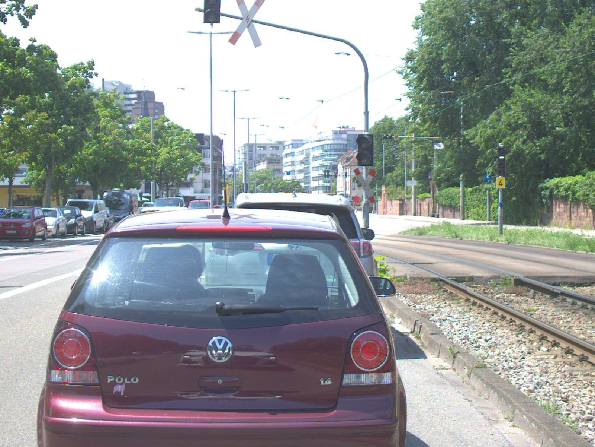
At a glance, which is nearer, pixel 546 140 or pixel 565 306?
pixel 565 306

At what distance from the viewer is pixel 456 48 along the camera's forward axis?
7285 cm

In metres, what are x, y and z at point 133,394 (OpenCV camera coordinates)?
(-0.67, 0.69, 5.19)

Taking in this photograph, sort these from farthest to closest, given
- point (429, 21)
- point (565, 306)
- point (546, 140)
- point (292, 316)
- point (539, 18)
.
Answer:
1. point (429, 21)
2. point (539, 18)
3. point (546, 140)
4. point (565, 306)
5. point (292, 316)

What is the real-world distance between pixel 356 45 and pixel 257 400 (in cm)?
2524

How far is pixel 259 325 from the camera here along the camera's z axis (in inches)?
204

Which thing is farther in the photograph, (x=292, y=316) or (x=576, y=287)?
(x=576, y=287)

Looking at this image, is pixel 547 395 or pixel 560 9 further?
pixel 560 9

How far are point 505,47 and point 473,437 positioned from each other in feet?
223

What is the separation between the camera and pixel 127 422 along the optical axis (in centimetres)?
518

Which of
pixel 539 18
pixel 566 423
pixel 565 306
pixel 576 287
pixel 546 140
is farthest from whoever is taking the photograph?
pixel 539 18

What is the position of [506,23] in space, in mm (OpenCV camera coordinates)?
(11629, -11050, 71087)

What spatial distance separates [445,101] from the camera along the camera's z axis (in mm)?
75383

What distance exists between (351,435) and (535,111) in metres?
64.5

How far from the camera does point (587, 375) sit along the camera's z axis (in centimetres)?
1160

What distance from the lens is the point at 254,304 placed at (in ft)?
18.3

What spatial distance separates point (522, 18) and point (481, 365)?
61890 millimetres

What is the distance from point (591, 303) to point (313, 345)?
48.4 feet

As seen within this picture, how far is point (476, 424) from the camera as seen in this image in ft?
29.5

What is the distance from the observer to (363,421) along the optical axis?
5211mm

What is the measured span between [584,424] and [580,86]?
61177 mm

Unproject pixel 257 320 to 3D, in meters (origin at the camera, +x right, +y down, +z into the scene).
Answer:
(-0.16, 0.39, 5.16)

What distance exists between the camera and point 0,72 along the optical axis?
48.1m
